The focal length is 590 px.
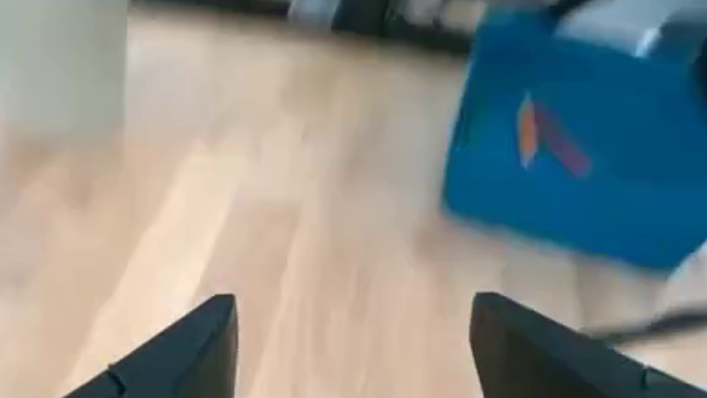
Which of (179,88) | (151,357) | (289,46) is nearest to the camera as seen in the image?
(151,357)

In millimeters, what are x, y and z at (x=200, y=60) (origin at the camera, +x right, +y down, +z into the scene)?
(-148, -133, 564)

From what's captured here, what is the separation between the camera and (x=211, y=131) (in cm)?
47.4

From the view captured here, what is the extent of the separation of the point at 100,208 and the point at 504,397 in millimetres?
351

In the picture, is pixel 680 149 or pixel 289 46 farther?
pixel 289 46

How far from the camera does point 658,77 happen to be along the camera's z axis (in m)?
0.57

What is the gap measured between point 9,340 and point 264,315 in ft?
0.45

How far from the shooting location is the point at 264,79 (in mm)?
554

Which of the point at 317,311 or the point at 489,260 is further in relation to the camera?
the point at 489,260

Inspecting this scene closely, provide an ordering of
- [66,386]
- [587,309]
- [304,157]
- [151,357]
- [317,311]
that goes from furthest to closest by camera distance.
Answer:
1. [304,157]
2. [587,309]
3. [317,311]
4. [66,386]
5. [151,357]

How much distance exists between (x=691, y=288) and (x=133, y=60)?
495 mm

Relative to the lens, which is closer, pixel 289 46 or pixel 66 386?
pixel 66 386

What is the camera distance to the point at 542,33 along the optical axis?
0.57m

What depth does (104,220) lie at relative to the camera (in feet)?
1.23

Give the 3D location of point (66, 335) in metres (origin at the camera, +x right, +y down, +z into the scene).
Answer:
(-0.156, 0.074, 0.304)

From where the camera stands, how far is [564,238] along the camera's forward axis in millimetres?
416

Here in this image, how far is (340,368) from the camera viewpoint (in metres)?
0.32

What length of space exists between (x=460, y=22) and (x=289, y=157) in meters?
0.31

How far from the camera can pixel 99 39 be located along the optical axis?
0.39m

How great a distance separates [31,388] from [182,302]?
0.09 metres

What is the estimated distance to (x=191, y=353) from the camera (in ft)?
0.25

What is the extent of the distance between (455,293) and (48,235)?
0.26m

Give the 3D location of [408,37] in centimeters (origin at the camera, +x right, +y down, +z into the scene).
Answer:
(5.7, -17.2, 64.2)
